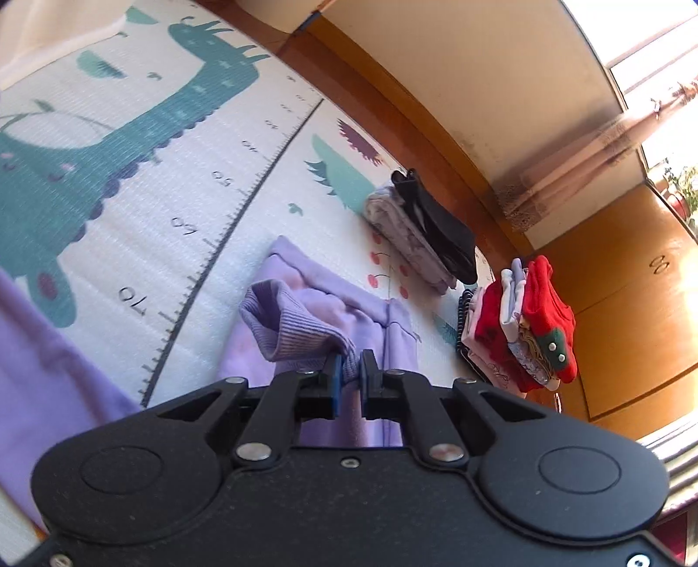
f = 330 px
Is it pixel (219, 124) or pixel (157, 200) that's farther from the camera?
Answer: pixel (219, 124)
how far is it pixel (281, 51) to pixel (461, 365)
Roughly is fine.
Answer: roughly 947 mm
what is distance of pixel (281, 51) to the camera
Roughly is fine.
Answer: roughly 760 mm
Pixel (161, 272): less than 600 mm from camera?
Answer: yep
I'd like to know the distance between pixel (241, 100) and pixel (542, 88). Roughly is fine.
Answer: roughly 1374 mm
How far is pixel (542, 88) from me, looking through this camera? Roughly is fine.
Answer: roughly 1116 mm
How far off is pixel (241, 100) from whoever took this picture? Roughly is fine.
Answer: roughly 488 mm
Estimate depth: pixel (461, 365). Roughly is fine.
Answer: roughly 588 mm
